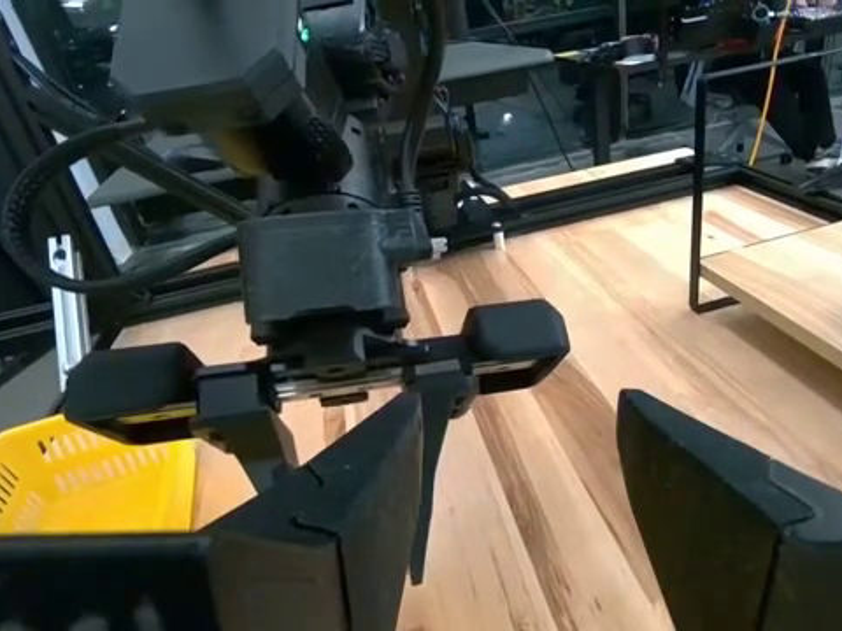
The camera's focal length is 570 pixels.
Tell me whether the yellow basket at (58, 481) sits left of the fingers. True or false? true
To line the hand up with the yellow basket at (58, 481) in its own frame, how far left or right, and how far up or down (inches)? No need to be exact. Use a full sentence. To center the yellow basket at (58, 481) on the tool axis, the gripper moves 11 in to the left and 7 in down.
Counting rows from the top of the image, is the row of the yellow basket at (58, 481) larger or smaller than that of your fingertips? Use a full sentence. The row number is larger for the yellow basket at (58, 481).
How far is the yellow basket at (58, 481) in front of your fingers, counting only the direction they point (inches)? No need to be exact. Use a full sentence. In the gripper's forward direction, the gap from the tips to the yellow basket at (58, 481) measures 8 in.
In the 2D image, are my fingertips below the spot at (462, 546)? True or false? False.
